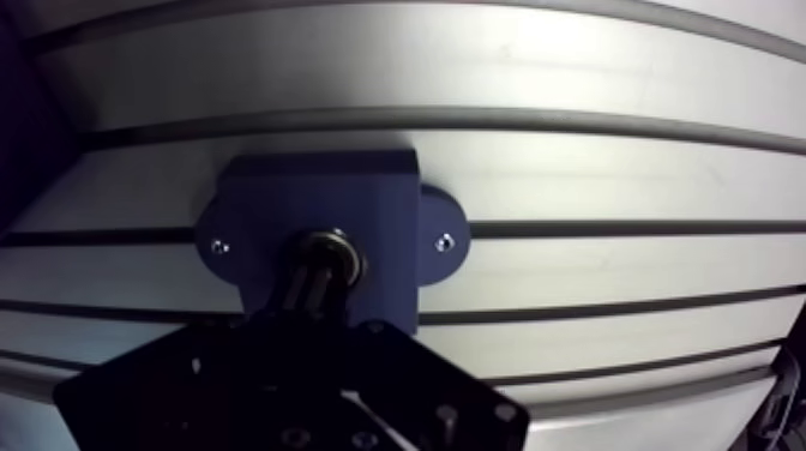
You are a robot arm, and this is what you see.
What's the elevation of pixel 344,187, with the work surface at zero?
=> 24 millimetres
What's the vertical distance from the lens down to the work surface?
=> 172 millimetres
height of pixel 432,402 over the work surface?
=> 103 millimetres
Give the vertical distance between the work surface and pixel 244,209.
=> 25 millimetres
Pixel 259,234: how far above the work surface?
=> 25 millimetres
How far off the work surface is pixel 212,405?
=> 112 millimetres
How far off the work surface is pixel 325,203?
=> 25 millimetres
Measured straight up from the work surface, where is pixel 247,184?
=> 24 millimetres
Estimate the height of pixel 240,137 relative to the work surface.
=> 0 millimetres
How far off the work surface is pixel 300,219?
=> 25 millimetres
